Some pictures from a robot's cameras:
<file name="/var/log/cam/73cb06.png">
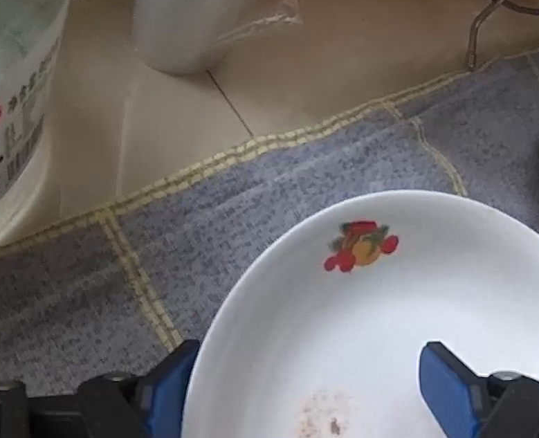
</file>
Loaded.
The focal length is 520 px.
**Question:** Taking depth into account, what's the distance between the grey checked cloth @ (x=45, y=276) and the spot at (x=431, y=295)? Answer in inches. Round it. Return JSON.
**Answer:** {"value_in": 5}

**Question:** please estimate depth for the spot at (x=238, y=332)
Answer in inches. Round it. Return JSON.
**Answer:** {"value_in": 6}

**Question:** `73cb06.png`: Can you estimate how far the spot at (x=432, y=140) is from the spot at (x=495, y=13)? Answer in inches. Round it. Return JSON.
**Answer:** {"value_in": 7}

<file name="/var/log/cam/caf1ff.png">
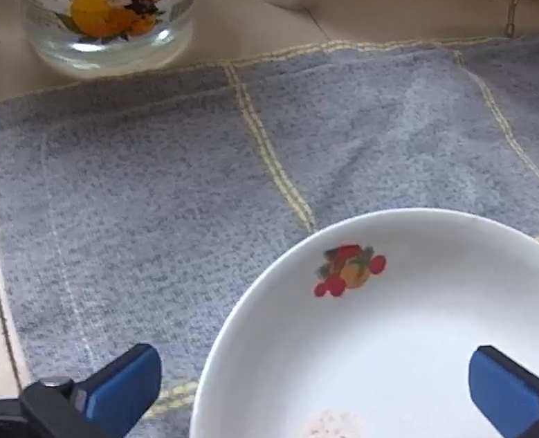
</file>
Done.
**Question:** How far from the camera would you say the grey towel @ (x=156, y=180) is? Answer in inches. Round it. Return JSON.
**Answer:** {"value_in": 9}

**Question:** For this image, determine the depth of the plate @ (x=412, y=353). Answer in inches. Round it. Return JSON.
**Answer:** {"value_in": 7}

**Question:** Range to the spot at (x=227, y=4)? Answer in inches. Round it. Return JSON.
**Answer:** {"value_in": 12}

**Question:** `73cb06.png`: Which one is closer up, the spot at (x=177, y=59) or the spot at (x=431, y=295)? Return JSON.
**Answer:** {"value": "spot at (x=431, y=295)"}

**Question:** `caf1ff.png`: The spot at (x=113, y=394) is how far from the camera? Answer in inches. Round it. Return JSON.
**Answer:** {"value_in": 4}

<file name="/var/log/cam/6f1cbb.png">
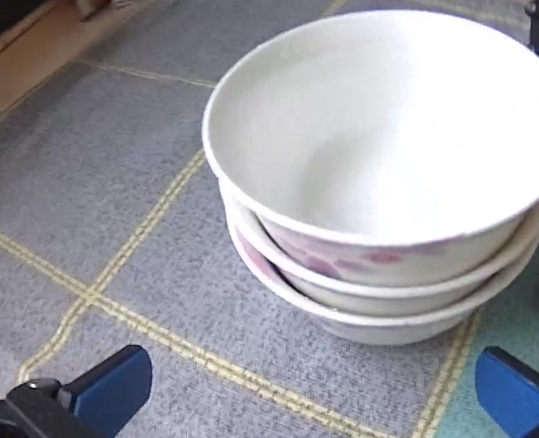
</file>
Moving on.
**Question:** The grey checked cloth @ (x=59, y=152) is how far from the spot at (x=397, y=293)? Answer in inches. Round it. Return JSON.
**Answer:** {"value_in": 10}

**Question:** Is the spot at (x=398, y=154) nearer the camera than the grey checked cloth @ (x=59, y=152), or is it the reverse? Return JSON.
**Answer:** {"value": "spot at (x=398, y=154)"}

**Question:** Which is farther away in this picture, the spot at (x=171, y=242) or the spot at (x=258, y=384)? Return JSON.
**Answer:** {"value": "spot at (x=171, y=242)"}

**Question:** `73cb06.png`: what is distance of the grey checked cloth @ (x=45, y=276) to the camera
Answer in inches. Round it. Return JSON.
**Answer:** {"value_in": 6}

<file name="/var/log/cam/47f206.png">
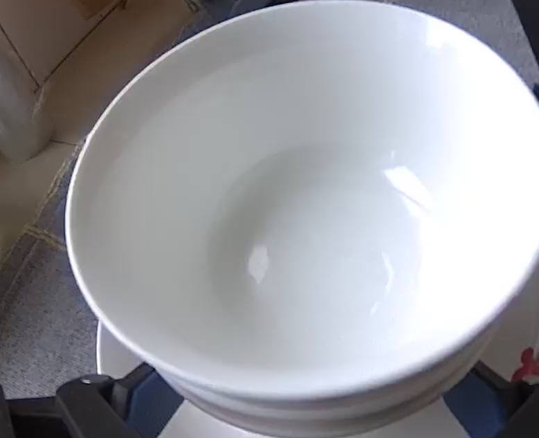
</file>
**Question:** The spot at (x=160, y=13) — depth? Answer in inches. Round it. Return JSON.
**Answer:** {"value_in": 17}

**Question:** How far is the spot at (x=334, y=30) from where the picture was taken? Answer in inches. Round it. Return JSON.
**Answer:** {"value_in": 6}

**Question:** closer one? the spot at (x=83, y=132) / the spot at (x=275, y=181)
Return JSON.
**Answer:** {"value": "spot at (x=275, y=181)"}

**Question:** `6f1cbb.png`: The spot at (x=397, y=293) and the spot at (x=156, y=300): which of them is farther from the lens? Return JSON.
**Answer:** {"value": "spot at (x=156, y=300)"}

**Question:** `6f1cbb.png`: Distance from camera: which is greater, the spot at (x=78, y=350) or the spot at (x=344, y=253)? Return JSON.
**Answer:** {"value": "spot at (x=78, y=350)"}

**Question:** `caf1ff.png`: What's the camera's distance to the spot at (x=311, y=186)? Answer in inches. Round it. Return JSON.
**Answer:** {"value_in": 9}

